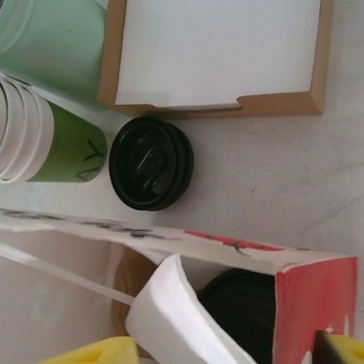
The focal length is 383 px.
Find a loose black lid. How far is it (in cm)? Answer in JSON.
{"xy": [150, 162], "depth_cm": 38.0}
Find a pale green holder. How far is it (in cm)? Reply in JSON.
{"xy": [40, 26], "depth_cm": 31.1}
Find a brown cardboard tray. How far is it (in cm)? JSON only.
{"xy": [220, 46], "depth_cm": 32.7}
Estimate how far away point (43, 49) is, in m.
0.33
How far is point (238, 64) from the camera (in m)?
0.32
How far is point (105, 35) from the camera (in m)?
0.37
